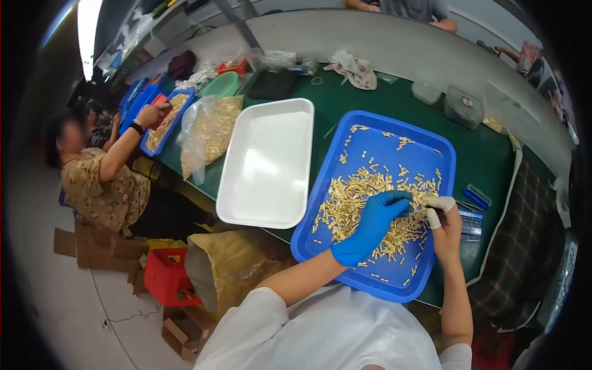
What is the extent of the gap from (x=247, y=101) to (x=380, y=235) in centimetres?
59.4

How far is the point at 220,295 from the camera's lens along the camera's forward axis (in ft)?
2.172

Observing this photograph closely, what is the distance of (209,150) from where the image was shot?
0.535m

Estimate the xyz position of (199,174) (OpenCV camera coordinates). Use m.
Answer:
(-0.289, -0.053, 0.517)

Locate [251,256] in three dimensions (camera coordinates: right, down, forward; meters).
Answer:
(-0.209, 0.307, 0.844)

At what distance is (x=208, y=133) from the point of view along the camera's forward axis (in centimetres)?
53.3

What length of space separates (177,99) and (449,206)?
113.8 cm

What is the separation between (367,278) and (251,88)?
2.236 feet

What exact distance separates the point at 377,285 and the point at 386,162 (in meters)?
0.272

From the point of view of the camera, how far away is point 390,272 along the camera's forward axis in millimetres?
334

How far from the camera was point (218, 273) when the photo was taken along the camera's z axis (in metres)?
0.679

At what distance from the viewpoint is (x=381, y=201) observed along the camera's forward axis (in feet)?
0.960

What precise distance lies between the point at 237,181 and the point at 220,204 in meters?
0.095

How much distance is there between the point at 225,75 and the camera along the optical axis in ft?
2.042

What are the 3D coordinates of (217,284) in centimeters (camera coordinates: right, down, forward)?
(-32.0, 37.9, 66.5)

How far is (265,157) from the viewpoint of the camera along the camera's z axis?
58.0cm

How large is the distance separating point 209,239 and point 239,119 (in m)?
0.526

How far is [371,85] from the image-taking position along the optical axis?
1.501 feet
